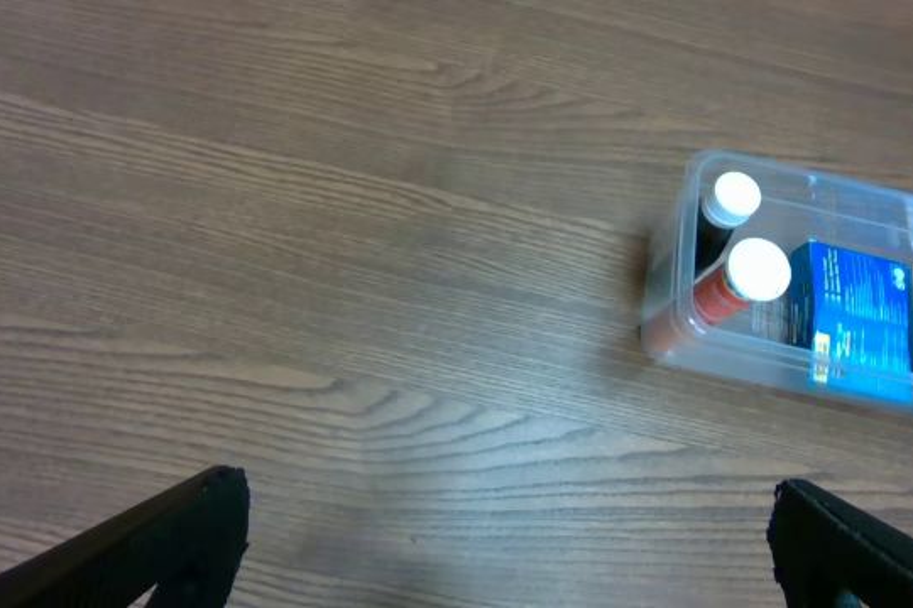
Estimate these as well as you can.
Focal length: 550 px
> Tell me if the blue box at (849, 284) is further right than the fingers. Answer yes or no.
yes
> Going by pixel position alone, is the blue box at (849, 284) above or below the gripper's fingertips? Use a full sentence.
In the photo, the blue box at (849, 284) is above the gripper's fingertips.
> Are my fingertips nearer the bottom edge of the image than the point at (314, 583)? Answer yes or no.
No.
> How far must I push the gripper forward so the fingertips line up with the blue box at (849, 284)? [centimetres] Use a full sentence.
The along-axis distance from the fingertips to the blue box at (849, 284) works out to 30.9 cm.
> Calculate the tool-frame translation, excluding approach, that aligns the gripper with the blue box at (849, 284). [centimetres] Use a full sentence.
In gripper coordinates, pointing the fingers straight at the blue box at (849, 284) calls for a shift of 26.0 cm to the right and 9.6 cm down.
